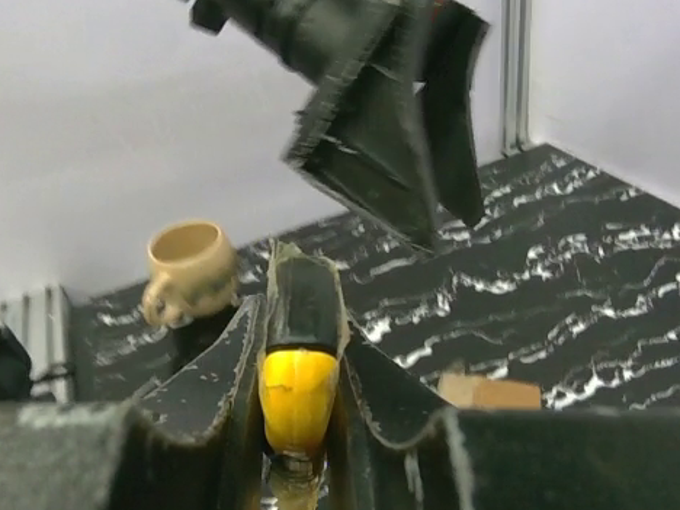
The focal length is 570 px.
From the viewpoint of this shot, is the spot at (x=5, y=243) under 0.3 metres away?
No.
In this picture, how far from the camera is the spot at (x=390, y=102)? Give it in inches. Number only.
10.1
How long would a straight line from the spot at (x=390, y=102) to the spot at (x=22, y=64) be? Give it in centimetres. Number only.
53.4
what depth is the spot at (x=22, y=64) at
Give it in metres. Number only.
0.604
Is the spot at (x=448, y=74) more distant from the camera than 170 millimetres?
Yes.
